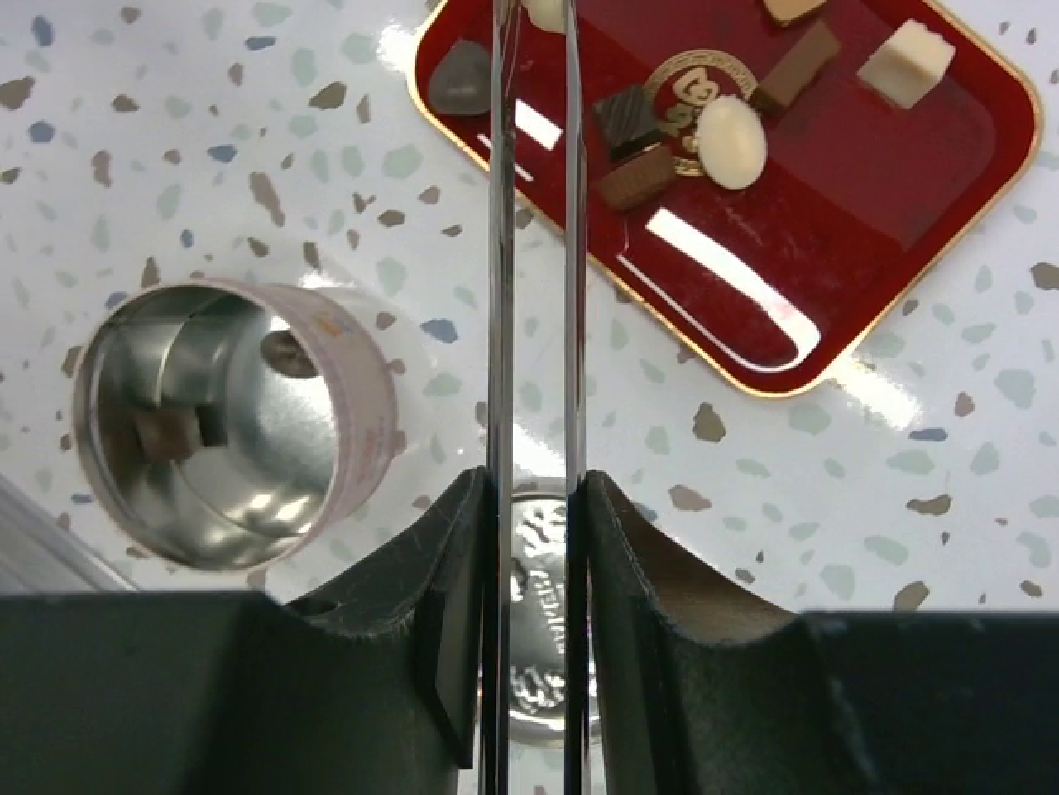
### What does the brown bar at x=646, y=174 measure lengthwise (centimetres)?
3.4

### Width across the brown bar at x=646, y=174, please. Use centimetres.
1.9

### distance from camera to the brown bar at x=646, y=174 (centimetres)?
28.1

### Roughly how far is the brown bar at x=646, y=174 from the chocolate at x=803, y=62 in the actual scene (centimetres)?
7.7

